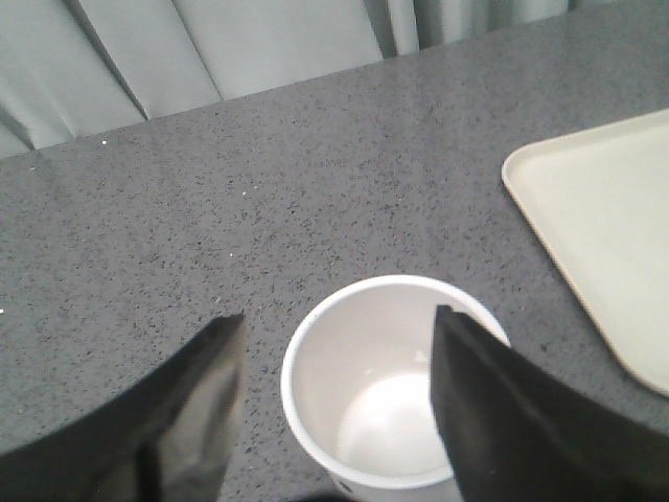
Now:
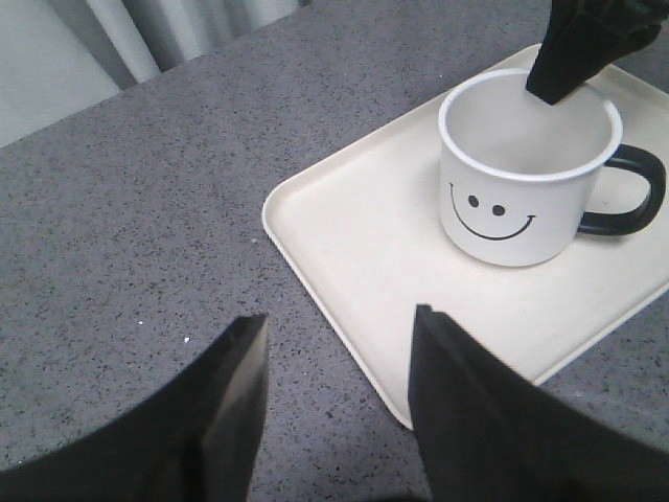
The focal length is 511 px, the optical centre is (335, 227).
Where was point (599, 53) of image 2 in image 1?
moved
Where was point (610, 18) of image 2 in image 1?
out of view
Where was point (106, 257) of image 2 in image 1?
[350, 178]
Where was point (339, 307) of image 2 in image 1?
[569, 262]
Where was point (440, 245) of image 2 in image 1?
out of view
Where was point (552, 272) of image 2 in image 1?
out of view
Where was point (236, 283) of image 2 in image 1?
[464, 221]
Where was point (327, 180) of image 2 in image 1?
[574, 154]
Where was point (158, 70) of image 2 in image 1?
[418, 47]
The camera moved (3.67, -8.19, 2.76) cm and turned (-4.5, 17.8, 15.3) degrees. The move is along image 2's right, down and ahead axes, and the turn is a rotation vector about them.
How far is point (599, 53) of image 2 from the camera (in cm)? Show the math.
Match in image 1: it moved, so can't triangulate
Depth by eye ≈ 25.7 cm
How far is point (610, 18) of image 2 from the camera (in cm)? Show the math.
Match in image 1: out of view, so can't triangulate
Depth by eye ≈ 24.2 cm
